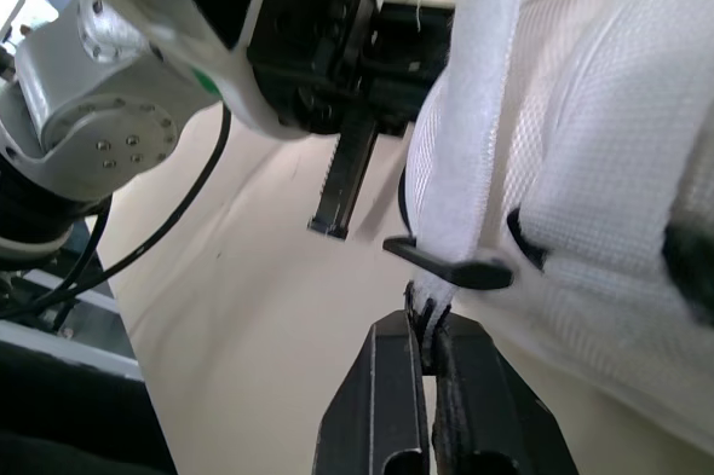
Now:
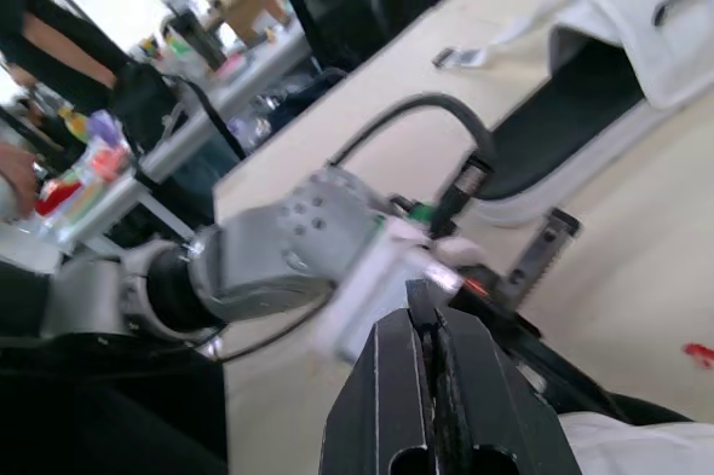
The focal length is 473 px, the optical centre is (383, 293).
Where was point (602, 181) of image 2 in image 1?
out of view
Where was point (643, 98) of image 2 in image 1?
out of view
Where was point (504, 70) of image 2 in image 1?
out of view
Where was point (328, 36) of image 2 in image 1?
hidden
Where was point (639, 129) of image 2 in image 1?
out of view
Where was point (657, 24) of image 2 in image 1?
out of view
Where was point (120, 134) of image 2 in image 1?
out of view
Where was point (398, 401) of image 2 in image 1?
on the gripper
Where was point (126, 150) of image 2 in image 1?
out of view
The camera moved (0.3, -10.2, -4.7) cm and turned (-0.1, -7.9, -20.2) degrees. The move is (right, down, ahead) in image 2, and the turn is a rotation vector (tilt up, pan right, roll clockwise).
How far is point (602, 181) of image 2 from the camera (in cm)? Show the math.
Same point in image 1: out of view, so can't triangulate
Estimated depth ≈ 27.6 cm
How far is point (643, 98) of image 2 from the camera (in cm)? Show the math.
Same point in image 1: out of view, so can't triangulate
Estimated depth ≈ 27.3 cm
